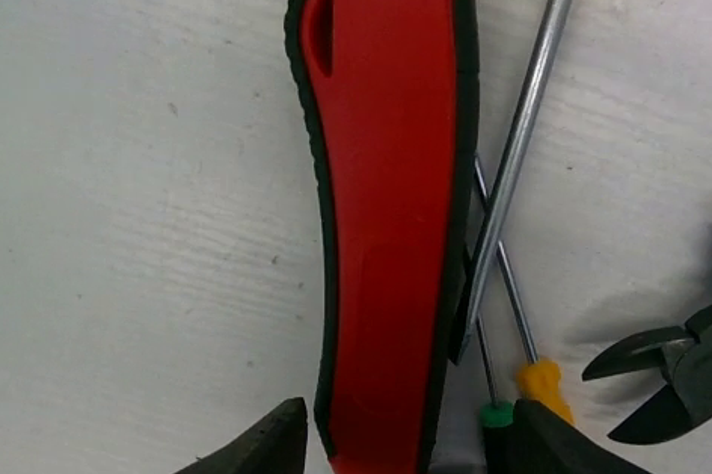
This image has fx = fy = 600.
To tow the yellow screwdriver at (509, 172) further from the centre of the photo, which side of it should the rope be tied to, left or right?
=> Right.
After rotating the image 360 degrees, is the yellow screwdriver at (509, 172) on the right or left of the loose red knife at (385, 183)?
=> Right.
